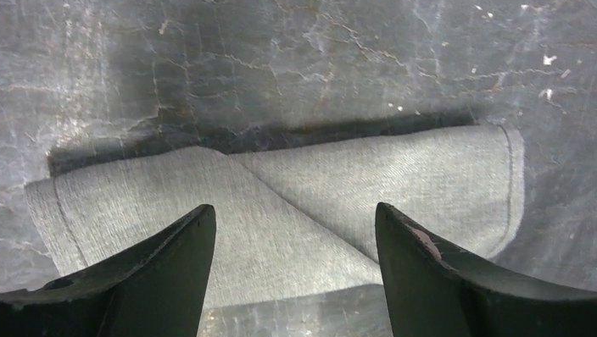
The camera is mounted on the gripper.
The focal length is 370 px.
The camera is separated from pixel x=543, y=256 by 33.3 centimetres.
The segment joining pixel x=522, y=3 and pixel x=543, y=256 has a length of 23.0 centimetres.
The z-distance from the camera to pixel x=539, y=41 is 23.7 centimetres.
